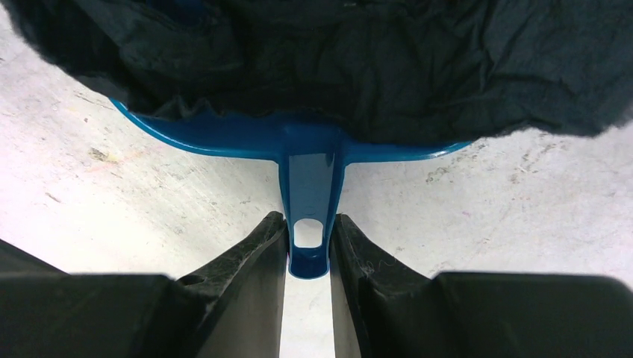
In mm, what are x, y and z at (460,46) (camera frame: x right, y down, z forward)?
(34, -31, 75)

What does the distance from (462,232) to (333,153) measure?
0.359 feet

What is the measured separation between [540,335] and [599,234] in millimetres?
200

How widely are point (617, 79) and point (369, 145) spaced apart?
0.189ft

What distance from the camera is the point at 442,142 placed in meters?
0.09

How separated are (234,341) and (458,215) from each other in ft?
0.44

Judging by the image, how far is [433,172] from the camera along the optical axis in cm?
14.1

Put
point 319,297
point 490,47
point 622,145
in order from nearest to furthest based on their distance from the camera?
point 490,47 → point 622,145 → point 319,297

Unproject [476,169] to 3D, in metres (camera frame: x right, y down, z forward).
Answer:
(0.071, -0.004, 0.140)

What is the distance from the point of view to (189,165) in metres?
0.14

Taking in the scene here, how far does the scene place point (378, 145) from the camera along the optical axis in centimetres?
9.4

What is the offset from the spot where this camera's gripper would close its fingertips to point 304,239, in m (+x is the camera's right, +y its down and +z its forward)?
(-0.001, 0.011, 0.007)

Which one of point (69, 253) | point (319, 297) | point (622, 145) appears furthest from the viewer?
point (319, 297)

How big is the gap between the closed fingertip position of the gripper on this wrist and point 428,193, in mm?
57

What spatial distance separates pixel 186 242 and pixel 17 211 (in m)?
0.08

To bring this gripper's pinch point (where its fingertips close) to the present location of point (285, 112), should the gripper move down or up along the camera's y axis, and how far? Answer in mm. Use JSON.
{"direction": "up", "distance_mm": 37}

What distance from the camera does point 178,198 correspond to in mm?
152

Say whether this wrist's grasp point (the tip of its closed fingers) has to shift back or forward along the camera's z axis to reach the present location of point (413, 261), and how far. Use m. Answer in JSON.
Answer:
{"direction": "forward", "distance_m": 0.044}

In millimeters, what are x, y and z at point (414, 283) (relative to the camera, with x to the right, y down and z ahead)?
(22, 23, 70)

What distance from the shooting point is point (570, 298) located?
32 mm

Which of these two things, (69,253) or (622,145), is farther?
(69,253)

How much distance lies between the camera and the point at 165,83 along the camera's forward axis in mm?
81

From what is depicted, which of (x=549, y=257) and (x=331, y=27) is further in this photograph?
(x=549, y=257)

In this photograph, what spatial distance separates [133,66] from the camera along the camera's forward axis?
7.7 centimetres

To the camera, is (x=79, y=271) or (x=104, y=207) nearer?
(x=104, y=207)

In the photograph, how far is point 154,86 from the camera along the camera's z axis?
81mm

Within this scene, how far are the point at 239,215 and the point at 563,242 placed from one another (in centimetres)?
17.9
